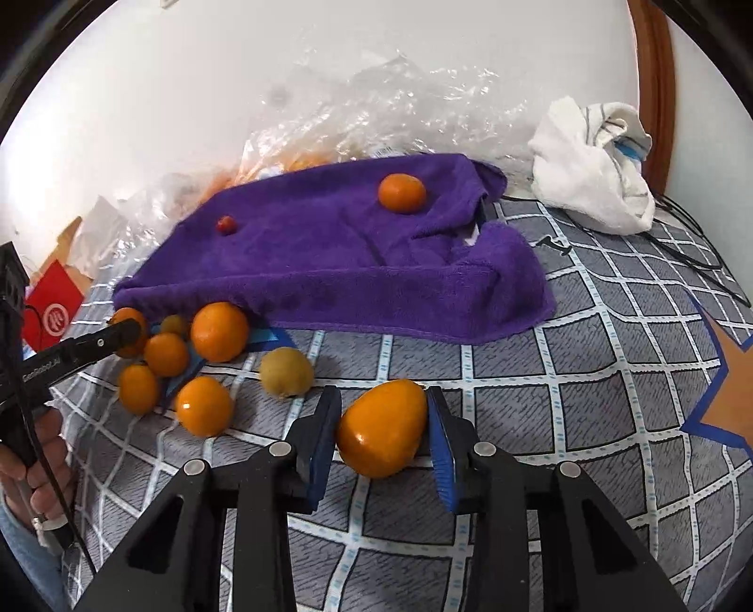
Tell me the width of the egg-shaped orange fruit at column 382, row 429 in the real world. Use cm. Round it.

3

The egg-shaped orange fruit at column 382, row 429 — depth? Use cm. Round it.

10

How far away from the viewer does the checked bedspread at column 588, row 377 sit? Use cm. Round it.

12

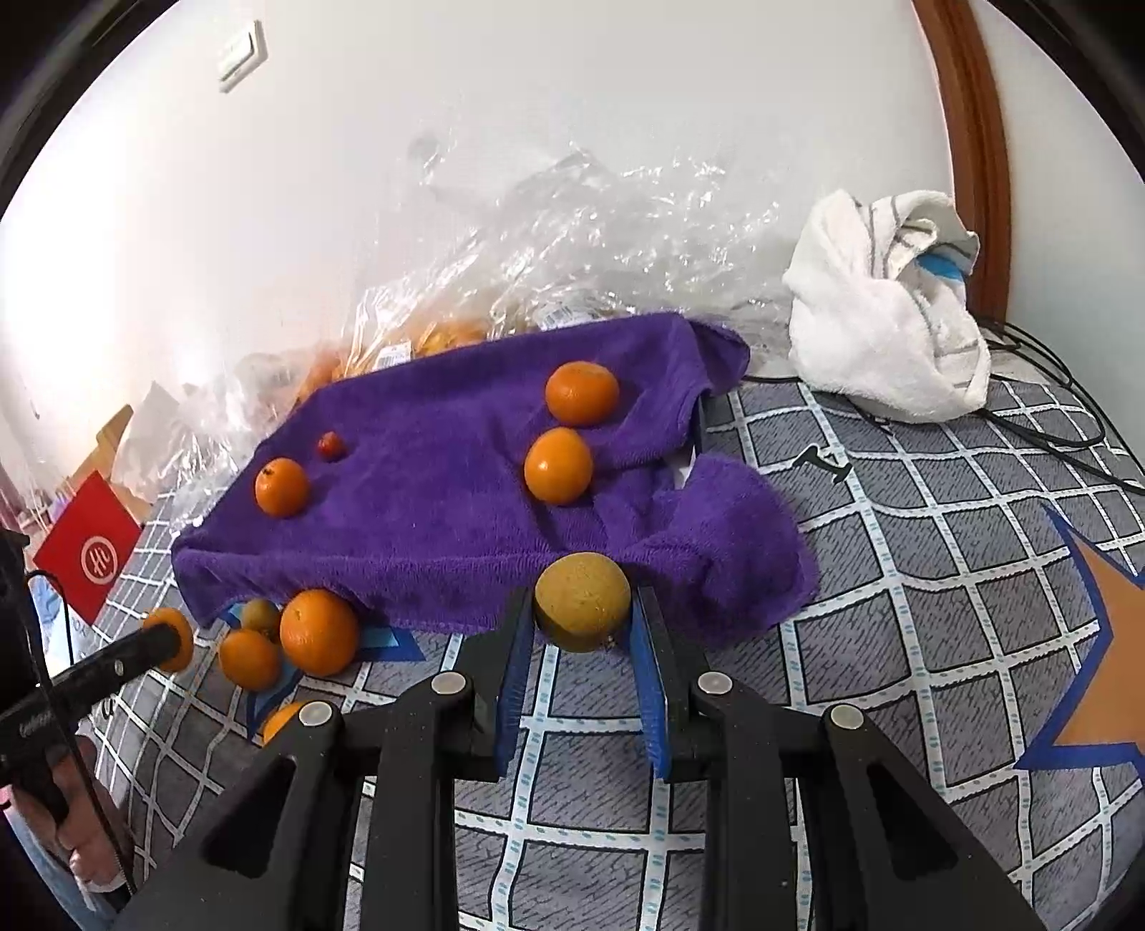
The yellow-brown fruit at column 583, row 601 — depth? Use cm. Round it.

11

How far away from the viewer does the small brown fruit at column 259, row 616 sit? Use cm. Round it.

18

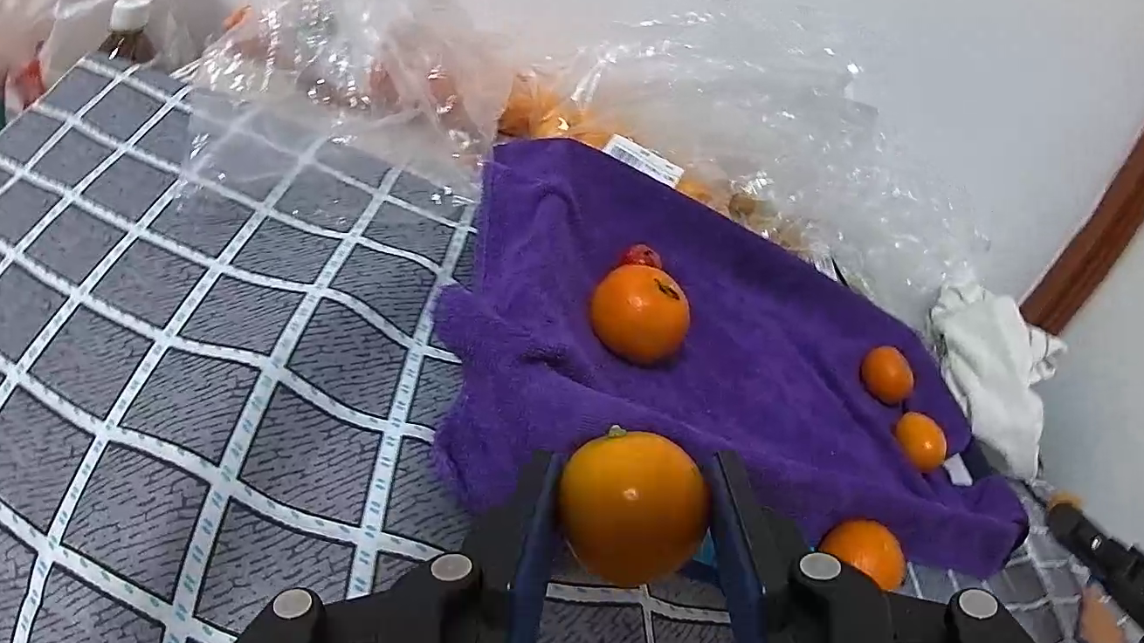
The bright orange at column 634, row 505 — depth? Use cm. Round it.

10

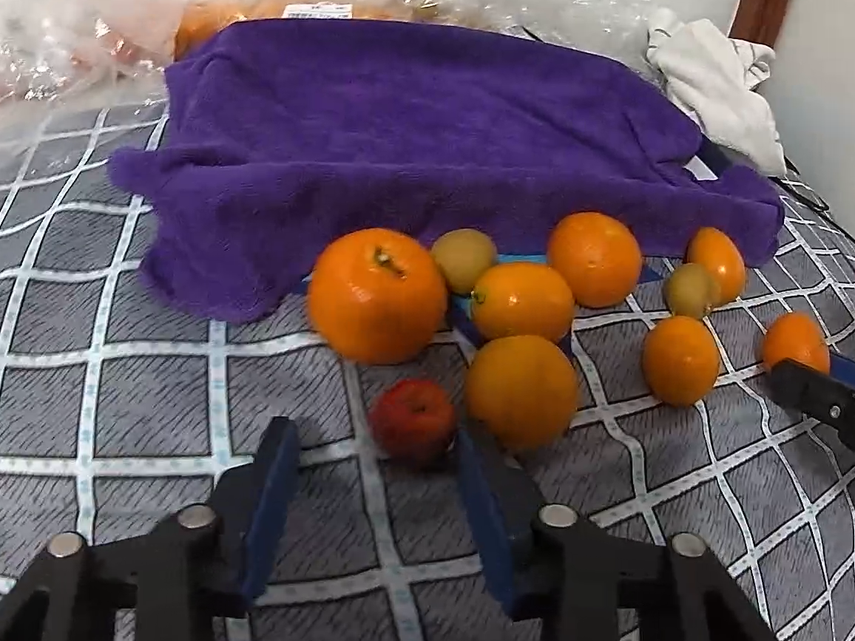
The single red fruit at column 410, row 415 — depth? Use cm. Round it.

11

